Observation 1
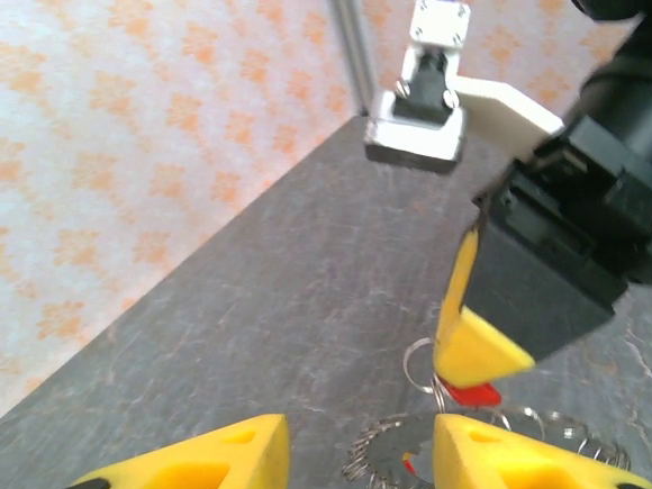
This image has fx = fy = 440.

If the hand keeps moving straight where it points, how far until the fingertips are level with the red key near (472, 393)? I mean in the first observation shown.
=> 0.081 metres
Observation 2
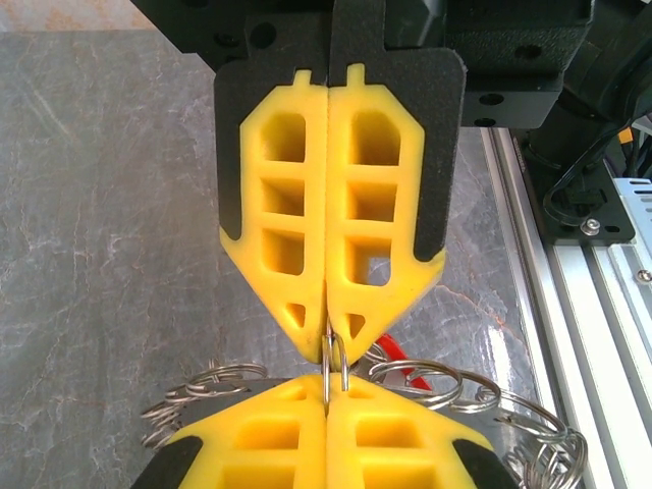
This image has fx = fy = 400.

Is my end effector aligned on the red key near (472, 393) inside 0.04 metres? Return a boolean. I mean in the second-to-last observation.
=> false
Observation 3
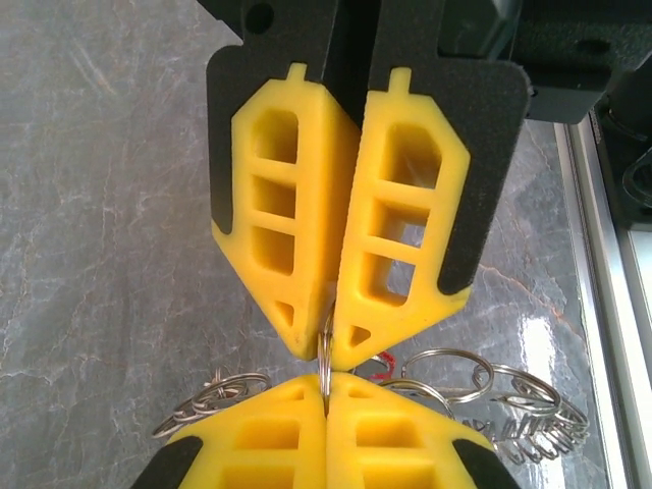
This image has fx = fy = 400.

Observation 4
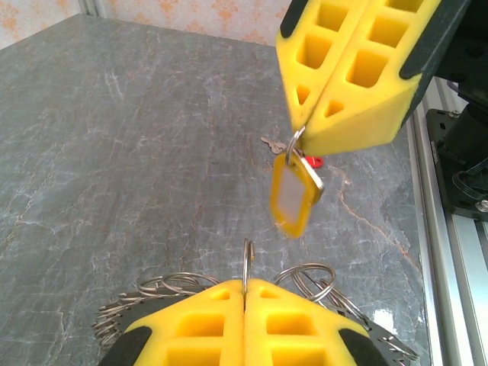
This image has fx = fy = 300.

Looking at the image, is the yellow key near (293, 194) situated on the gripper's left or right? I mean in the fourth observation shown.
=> right
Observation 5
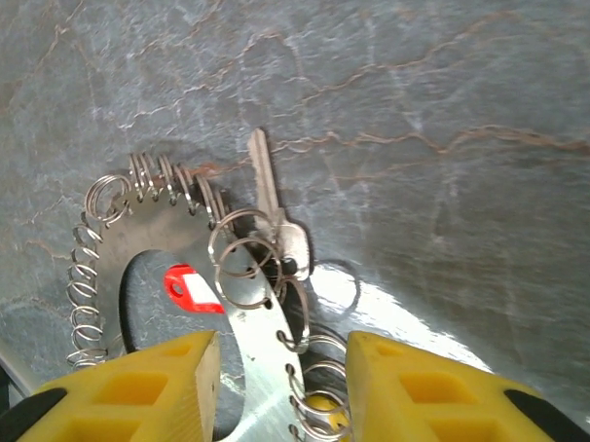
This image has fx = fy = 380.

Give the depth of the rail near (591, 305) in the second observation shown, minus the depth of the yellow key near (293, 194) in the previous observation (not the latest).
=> 0.179 metres
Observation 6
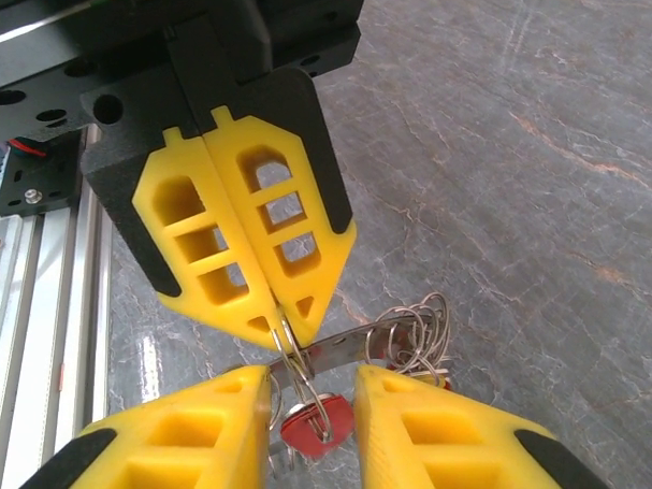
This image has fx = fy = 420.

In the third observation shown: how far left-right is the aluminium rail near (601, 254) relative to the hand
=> 0.188 metres right
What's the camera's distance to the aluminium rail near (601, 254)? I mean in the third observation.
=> 0.272 metres
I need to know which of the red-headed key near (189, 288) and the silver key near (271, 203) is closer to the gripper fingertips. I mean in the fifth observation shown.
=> the silver key
